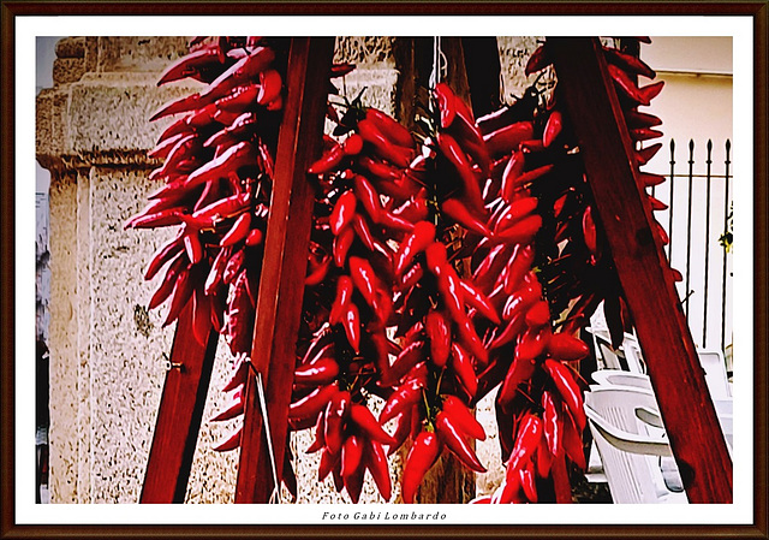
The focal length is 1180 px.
Query: Report the depth value at the red chili pepper seen at 462,170. Use m.
Result: 1.46 metres
Query: For my lab report, what is the width of the wooden beam seen at 642,268 (m)?
Result: 0.06 metres
Query: Guess the length of the red chili pepper seen at 462,170. Use m.
Result: 0.11 metres
